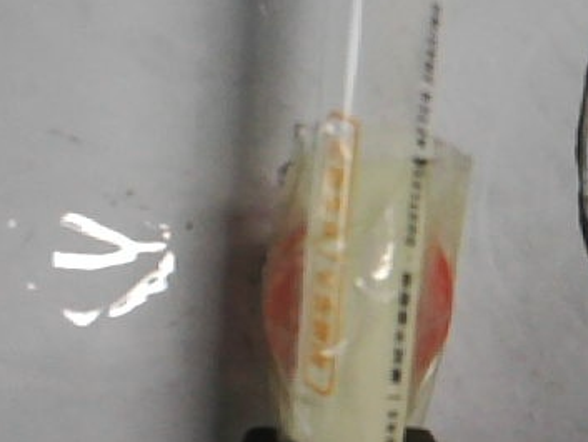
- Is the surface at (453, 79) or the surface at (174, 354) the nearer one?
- The surface at (174, 354)
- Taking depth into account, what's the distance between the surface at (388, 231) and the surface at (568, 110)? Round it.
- 8 cm
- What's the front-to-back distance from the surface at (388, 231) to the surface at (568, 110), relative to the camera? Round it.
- 7 cm
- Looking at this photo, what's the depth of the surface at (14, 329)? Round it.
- 11 cm
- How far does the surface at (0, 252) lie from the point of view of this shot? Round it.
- 11 cm
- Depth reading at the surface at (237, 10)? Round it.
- 12 cm
